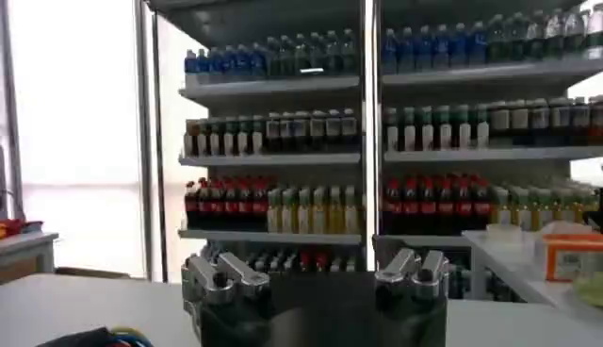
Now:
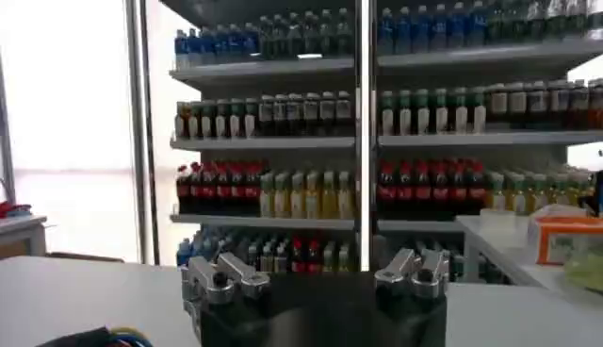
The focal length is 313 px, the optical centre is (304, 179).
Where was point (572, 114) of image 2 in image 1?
[573, 130]
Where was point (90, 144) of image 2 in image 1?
[98, 160]
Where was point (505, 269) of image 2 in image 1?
[512, 284]
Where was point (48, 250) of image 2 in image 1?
[56, 265]
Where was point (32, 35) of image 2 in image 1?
[45, 55]
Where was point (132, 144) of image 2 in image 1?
[139, 160]
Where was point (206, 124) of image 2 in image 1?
[215, 141]
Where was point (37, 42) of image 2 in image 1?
[49, 62]
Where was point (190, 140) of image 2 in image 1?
[199, 157]
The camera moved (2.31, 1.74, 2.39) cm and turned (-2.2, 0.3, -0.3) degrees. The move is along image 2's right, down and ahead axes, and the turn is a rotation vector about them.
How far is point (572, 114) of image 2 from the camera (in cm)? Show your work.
In image 1: (573, 130)
Lens distortion: small
With the camera's turn undone = (573, 130) rotated by (2.2, -0.3, 0.3) degrees = (572, 119)
Disparity in y = 119 − 114 = 5 px, too small to triangulate
Depth by eye ≈ 122.2 cm
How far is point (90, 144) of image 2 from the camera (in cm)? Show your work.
In image 1: (98, 160)
Lens distortion: small
With the camera's turn undone = (98, 160) rotated by (2.2, -0.3, 0.3) degrees = (95, 147)
Disparity in x = 95 − 90 = 5 px, too small to triangulate
Depth by eye ≈ 234.2 cm
